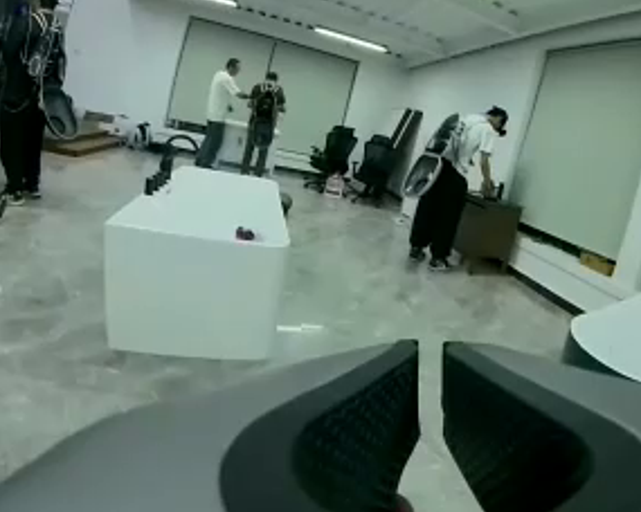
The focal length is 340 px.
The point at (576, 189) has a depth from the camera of 236 cm.
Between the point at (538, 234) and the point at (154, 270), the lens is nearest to the point at (154, 270).
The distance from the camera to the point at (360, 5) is 371 cm.
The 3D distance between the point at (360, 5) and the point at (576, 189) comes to 359 cm.
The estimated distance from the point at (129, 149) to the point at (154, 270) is 482 cm.
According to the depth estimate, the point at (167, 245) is 135 cm from the camera.
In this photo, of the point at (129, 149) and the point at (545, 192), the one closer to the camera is the point at (545, 192).
